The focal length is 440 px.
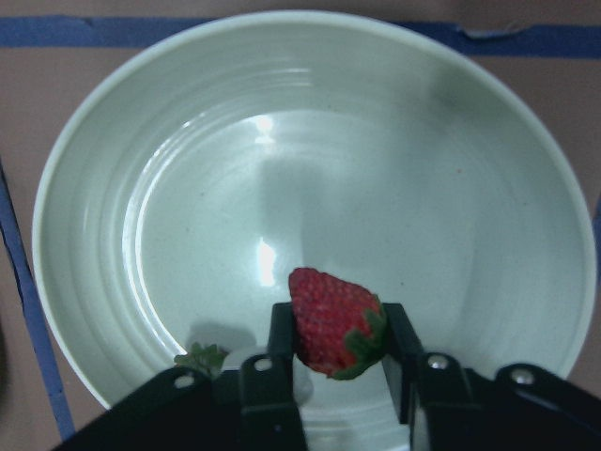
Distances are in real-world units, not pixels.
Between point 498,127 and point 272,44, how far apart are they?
2.90 inches

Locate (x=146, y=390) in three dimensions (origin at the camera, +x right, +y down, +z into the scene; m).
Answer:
(-0.037, 0.038, 0.101)

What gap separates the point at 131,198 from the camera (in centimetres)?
16.8

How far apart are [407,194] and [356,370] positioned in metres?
0.064

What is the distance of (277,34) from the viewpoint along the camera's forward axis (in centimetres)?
13.0

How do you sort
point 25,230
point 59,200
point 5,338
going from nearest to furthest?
point 59,200, point 25,230, point 5,338

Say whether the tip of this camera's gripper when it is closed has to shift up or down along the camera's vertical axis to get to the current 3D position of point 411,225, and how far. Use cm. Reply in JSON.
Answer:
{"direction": "up", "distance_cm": 3.8}

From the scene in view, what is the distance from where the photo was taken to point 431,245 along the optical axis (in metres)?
0.167

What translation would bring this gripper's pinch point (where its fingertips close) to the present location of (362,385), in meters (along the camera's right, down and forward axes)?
(0.013, 0.034, 0.037)

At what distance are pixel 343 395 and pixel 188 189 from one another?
0.375ft

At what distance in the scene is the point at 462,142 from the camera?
143mm

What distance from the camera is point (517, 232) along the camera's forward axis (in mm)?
154

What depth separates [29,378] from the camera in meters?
0.226

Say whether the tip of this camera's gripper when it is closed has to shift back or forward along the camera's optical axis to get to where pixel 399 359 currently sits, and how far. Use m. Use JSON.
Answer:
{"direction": "back", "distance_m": 0.038}

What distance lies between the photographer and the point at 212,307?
189 mm

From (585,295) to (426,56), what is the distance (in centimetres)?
9.4

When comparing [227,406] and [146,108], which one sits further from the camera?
[146,108]

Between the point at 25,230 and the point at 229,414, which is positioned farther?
the point at 25,230

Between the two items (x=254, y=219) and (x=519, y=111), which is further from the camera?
(x=254, y=219)

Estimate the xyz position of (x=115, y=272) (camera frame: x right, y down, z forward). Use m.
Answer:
(-0.079, 0.020, 0.181)

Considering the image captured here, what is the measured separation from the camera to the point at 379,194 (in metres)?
0.161

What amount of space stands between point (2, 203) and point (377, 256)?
159 mm

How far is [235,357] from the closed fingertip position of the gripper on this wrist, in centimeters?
4.1

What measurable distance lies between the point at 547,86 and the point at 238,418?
139 mm

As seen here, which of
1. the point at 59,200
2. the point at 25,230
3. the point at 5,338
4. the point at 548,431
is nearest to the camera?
the point at 548,431

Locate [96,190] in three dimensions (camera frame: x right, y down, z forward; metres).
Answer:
(-0.078, -0.012, 0.162)

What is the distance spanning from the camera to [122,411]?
0.307ft
